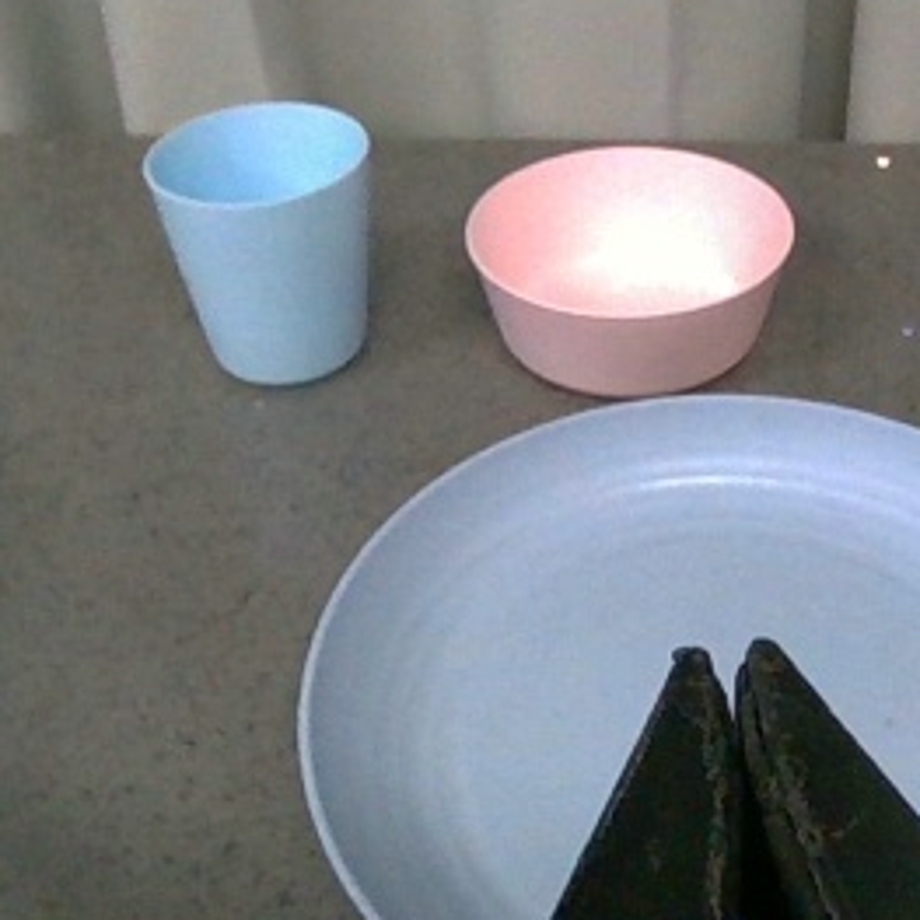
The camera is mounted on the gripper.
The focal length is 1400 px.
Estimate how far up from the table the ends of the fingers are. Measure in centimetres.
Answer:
I'd estimate 22.3cm.
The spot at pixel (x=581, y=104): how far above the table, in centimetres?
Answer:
It's 2.2cm up.
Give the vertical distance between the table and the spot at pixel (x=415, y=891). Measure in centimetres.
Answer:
It's 1.7cm up.
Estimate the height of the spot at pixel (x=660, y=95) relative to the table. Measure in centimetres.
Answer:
It's 2.9cm up.
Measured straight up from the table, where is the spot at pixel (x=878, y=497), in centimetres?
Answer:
It's 1.6cm up.
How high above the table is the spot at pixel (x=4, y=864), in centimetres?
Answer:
Its height is 0.0cm.
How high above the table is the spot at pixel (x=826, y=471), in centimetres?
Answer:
Its height is 1.8cm.
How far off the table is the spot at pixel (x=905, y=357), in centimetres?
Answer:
It's 0.0cm up.
